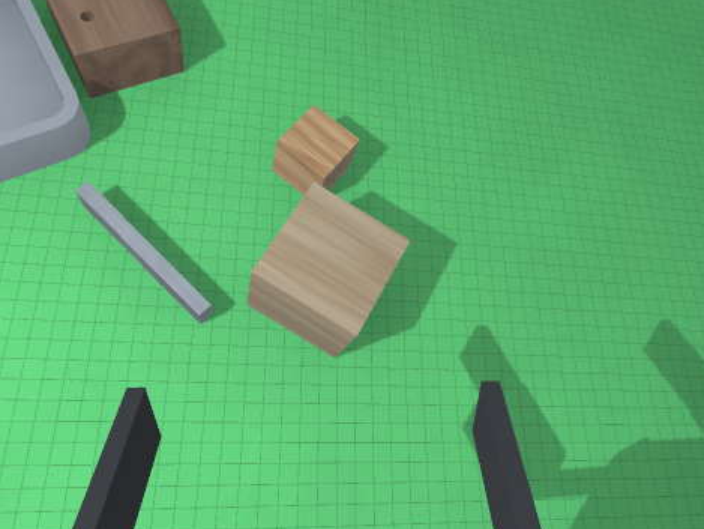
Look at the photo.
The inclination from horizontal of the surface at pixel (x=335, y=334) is 90 degrees.
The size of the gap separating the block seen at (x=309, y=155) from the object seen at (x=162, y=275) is 9.0 cm.
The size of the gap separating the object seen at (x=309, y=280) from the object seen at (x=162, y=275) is 2.0 cm.
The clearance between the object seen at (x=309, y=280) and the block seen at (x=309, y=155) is 1.8 cm.
